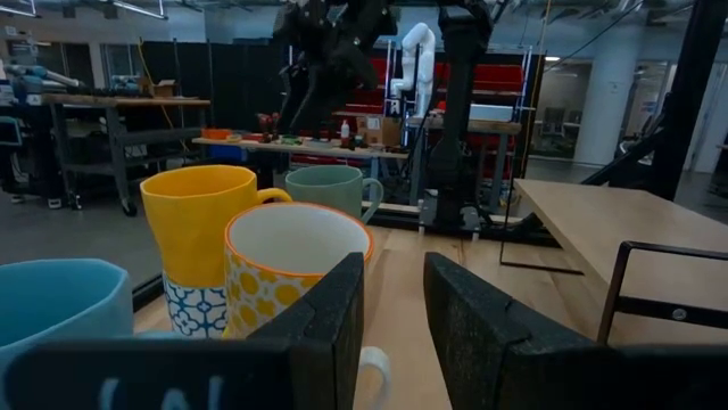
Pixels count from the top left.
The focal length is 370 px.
Q: In pixel coordinates where y counts downward from the top row, which of the patterned mug located at [289, 238] or the handle located at [372, 358] has the smaller y value?
A: the patterned mug
Q: Would tapping the blue mug located at [64, 295] from the right move it closer to the middle of the image?
A: no
Q: Towing the blue mug located at [64, 295] and the handle located at [372, 358] away from the lens together, is the handle located at [372, 358] the trailing one?
A: no
Q: With a left-right mirroring error, which side of the gripper would the patterned mug located at [289, 238] show up on in the camera image, right or left?
A: right
Q: From the camera's view, is it untrue that the blue mug located at [64, 295] is not to the left of the handle located at [372, 358]?
A: yes
Q: A horizontal line sweeps up the photo from the bottom edge. Which of the handle located at [372, 358] or the patterned mug located at [289, 238] does it touch first?
A: the handle
